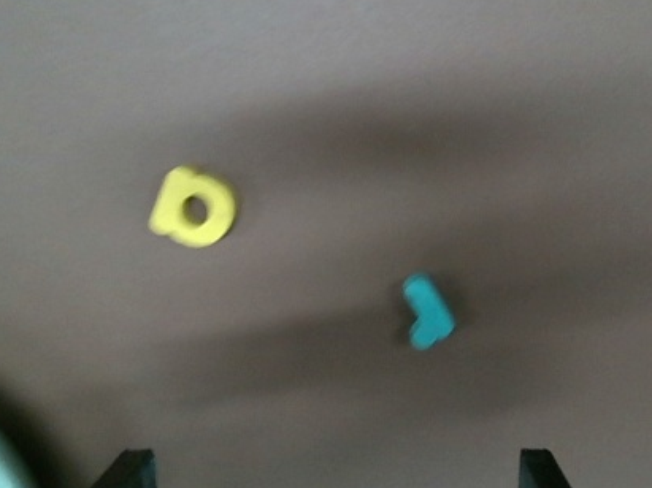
Given the spot at pixel (102, 363) and the spot at pixel (154, 89), the farther one from the lens is the spot at pixel (102, 363).
Measured in 3D, the distance from the spot at pixel (595, 236) to the spot at pixel (124, 176) is 0.170 m.
Relative to the camera, the spot at pixel (462, 395) sits at a depth of 0.240 m.
Relative to the camera, the spot at pixel (484, 368) sits at a depth of 0.237 m.
The distance between the camera and the spot at pixel (124, 176) comes out to 0.219 m.
The range from the camera to the spot at pixel (156, 346) is 0.239 m.
